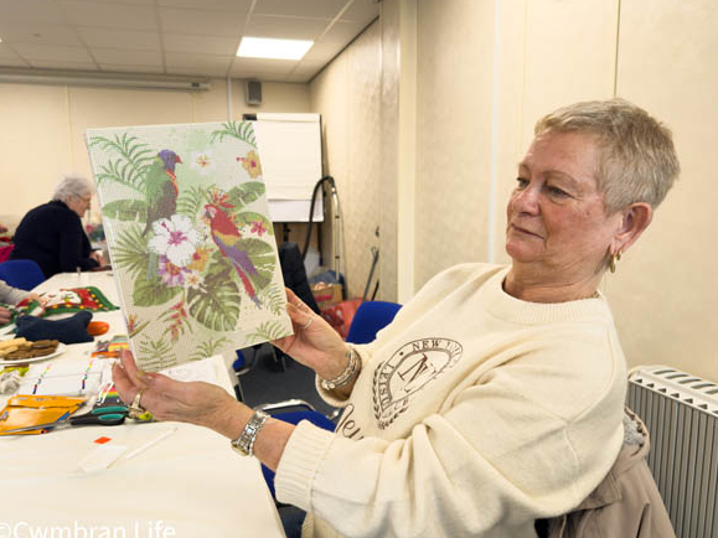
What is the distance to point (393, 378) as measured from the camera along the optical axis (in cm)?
106

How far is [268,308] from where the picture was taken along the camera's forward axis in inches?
36.7

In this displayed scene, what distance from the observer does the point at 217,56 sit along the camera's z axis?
5.49 metres

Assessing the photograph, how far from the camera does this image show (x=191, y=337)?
2.87ft

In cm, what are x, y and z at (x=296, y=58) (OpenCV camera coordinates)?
(-67, -226, 566)

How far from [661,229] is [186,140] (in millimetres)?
1636

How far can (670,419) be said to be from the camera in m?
1.56

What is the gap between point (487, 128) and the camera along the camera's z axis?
9.49 ft

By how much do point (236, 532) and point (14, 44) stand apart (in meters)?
5.70

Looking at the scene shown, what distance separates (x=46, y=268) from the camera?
12.4 ft

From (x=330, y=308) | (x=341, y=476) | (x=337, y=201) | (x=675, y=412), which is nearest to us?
(x=341, y=476)

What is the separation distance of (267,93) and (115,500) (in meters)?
6.33

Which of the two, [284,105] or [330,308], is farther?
[284,105]

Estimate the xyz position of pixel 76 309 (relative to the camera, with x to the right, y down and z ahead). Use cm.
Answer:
(-137, 20, 254)

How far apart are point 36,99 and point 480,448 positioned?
7013 millimetres

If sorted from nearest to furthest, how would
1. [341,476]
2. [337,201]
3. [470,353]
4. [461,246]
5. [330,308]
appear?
[341,476]
[470,353]
[461,246]
[330,308]
[337,201]

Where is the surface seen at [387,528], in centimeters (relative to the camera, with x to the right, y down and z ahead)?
(4, 37, 75)

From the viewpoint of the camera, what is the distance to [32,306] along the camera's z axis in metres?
2.43

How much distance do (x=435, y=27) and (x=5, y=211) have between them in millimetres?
5502

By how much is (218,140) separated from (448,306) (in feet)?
1.88

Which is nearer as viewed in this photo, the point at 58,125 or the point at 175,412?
the point at 175,412

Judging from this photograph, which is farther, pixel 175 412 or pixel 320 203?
pixel 320 203

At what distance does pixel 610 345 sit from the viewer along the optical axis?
0.83 metres
